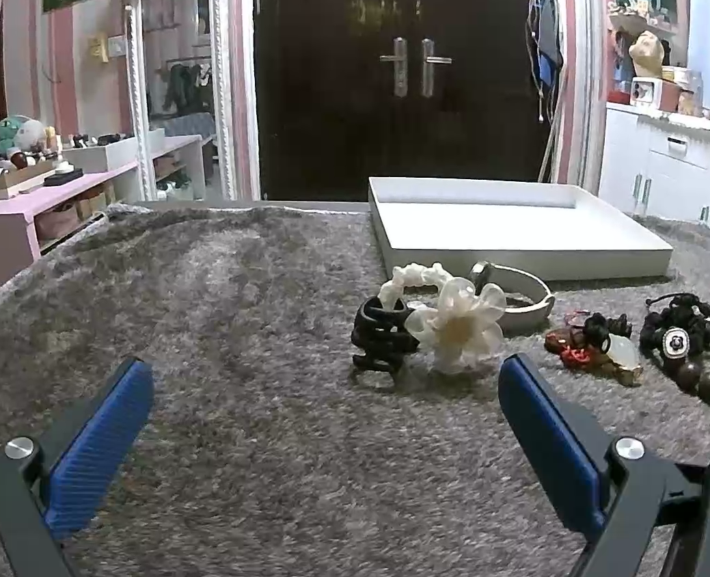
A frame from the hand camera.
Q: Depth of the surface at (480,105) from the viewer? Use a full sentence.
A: From where the picture was taken, the surface at (480,105) is about 1.73 m away.
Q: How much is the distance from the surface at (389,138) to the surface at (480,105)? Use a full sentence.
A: As the crow flies, the surface at (389,138) to the surface at (480,105) is 0.45 m.
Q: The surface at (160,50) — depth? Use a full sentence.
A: The range from the camera to the surface at (160,50) is 1.41 m.
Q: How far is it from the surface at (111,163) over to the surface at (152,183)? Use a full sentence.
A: The surface at (152,183) lies at a distance from the surface at (111,163) of about 0.26 m.
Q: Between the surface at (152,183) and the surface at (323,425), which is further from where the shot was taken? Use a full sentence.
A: Of the surface at (323,425) and the surface at (152,183), the camera is farther from the surface at (152,183).
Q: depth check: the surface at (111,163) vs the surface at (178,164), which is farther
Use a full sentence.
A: Depth comparison of the surface at (111,163) and the surface at (178,164): the farther is the surface at (178,164).
